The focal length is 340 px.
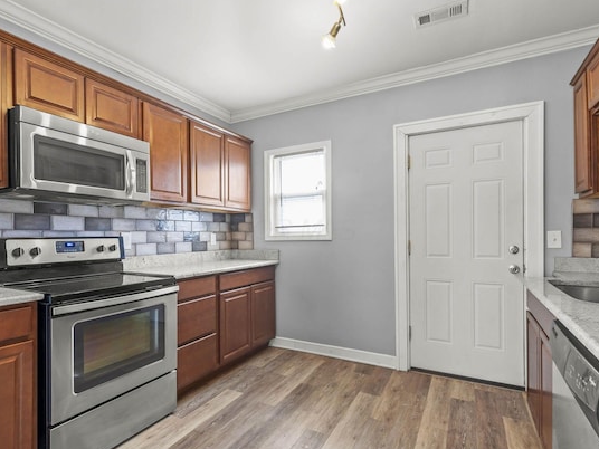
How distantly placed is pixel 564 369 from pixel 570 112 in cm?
206

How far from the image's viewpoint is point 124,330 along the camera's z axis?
74.0 inches

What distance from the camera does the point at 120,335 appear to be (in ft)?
6.08

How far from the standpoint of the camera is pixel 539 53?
253cm

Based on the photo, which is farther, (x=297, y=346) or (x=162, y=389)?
(x=297, y=346)

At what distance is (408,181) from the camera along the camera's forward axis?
2.94 meters

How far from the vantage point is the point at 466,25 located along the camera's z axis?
7.58 feet

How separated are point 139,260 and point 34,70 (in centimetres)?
145

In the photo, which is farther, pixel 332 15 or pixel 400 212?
pixel 400 212

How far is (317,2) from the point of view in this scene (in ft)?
6.64

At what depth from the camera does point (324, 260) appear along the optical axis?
328 centimetres

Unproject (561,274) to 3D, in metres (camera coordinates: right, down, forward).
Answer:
(1.75, 0.33, 2.37)

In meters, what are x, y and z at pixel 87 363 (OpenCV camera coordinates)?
(-1.08, 0.71, 1.68)

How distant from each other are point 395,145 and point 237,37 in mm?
1514

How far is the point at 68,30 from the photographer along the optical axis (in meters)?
2.19

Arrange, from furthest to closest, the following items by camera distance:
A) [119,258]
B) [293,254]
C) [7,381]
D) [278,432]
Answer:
[293,254] > [119,258] > [278,432] > [7,381]

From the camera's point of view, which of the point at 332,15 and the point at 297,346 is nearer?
the point at 332,15

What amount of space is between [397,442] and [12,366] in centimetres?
195

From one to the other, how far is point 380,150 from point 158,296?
2155 millimetres

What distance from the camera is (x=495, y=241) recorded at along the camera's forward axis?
265cm

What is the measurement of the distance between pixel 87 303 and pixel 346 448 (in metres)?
1.57

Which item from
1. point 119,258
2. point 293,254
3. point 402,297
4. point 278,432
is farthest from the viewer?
point 293,254

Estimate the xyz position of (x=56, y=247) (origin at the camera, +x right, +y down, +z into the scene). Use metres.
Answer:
(-1.52, 0.14, 2.07)
